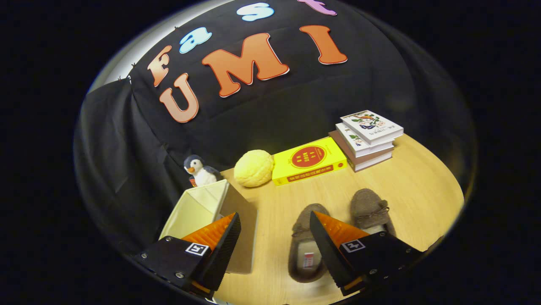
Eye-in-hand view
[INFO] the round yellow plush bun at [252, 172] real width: 136 mm
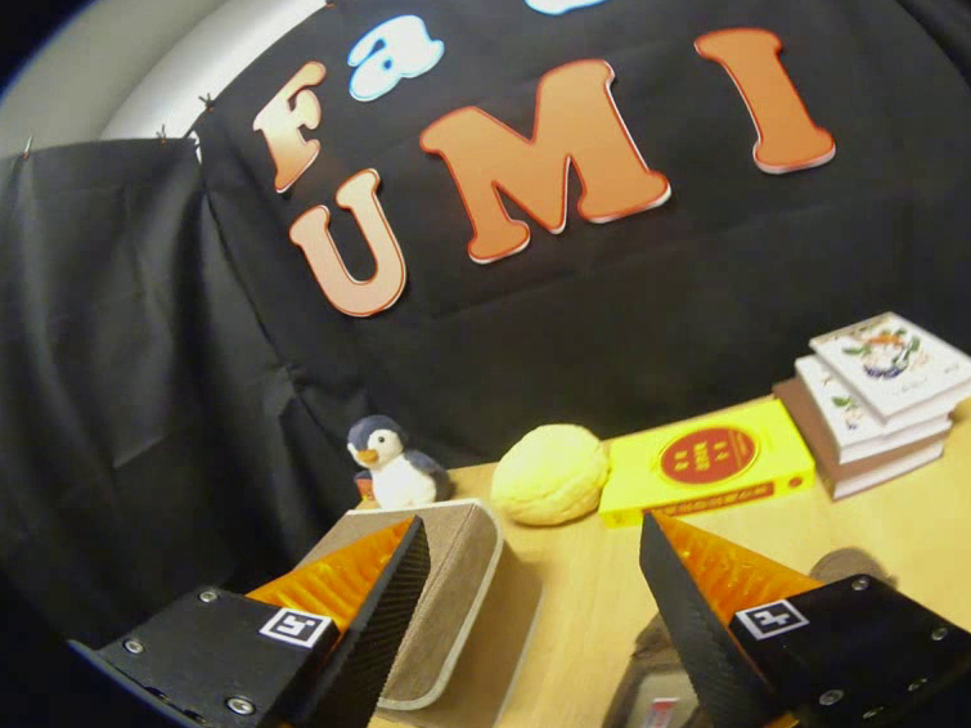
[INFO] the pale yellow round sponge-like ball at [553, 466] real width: 141 mm
